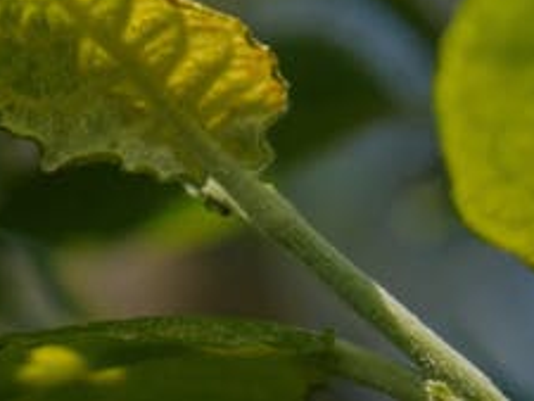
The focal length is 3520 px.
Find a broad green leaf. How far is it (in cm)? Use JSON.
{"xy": [96, 361], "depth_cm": 26.5}
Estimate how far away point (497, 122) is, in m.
0.238
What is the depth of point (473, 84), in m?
0.233
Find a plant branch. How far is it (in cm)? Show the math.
Location: (350, 283)
Opposite edges: (217, 167), (501, 399)
Span in pixels = √((501 - 217)² + (399 - 167)²) = 367 px
Real span ≈ 2.7 cm
Distance from the camera = focal length × real span / span in pixels = 3520 × 2.7 / 367 = 25.9 cm
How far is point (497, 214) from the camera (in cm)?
25.1
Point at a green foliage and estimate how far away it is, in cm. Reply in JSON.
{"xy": [79, 41], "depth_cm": 26.5}
